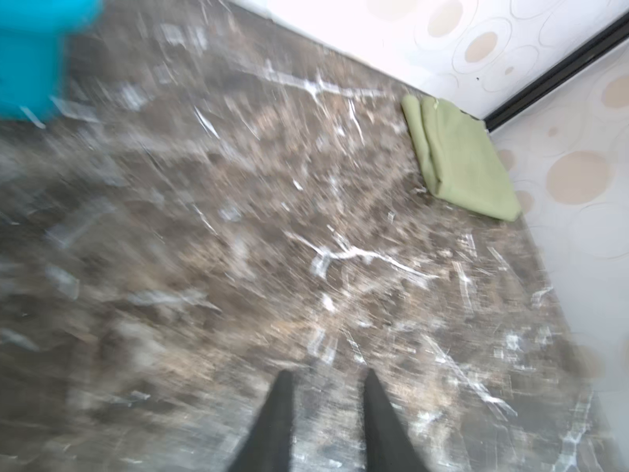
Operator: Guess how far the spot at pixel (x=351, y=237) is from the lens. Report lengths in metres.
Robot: Looks like 0.302 m.
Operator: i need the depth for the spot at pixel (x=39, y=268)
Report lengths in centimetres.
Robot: Estimated at 17.2 cm.
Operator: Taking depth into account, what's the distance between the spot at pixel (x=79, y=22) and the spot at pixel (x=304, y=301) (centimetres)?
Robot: About 21.8 cm apart.
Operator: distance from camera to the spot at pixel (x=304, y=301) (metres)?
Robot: Roughly 0.249 m from the viewpoint.
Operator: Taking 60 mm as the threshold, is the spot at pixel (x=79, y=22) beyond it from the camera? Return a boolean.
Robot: True
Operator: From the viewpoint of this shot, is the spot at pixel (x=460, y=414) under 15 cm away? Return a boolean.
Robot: False
